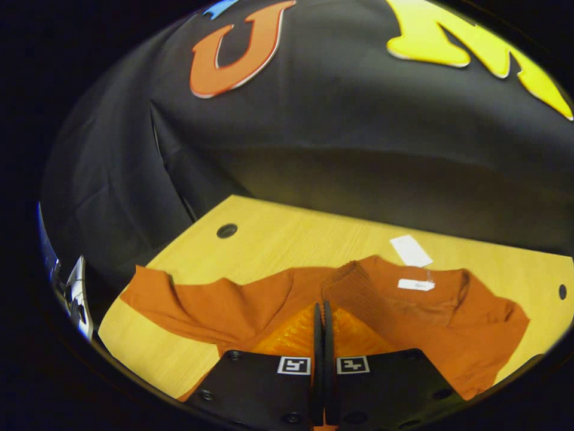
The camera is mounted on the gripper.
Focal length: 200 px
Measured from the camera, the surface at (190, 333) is 223 millimetres away.
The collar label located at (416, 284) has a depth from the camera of 218 millimetres.
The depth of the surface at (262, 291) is 278 millimetres.
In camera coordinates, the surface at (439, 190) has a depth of 240 millimetres.
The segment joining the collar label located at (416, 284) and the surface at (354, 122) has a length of 294 millimetres.
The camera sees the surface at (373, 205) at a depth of 339 millimetres.
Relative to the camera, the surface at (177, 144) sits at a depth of 516 millimetres.
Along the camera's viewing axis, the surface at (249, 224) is 444 millimetres out.
